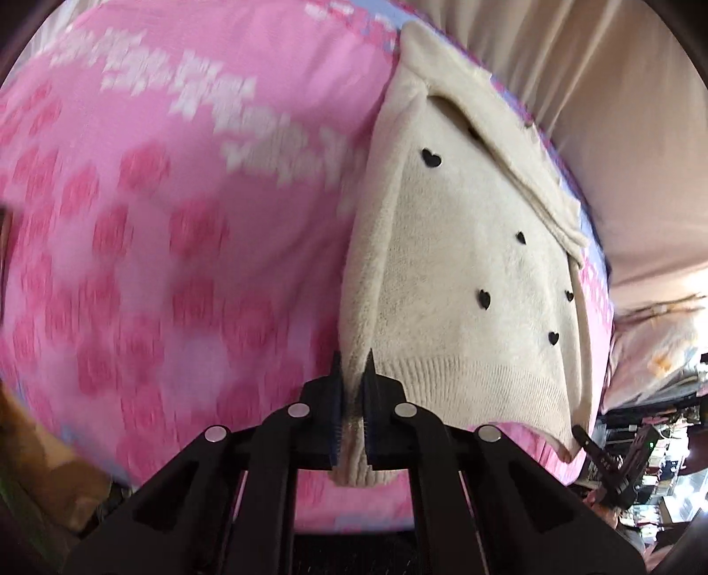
Query: Along the viewing direction, how far away is the point at (155, 222)? Roughly is fine. Reply in plain English.
Result: 0.12m, roughly.
Query: Distance of the point at (308, 334) from the lens? Roughly is fine. Reply in plain English.
Result: The point at (308, 334) sits about 0.15m away.
Query: Which one's further back, the point at (254, 154) or the point at (535, 103)? Reply in plain English.
Result: Probably the point at (535, 103).
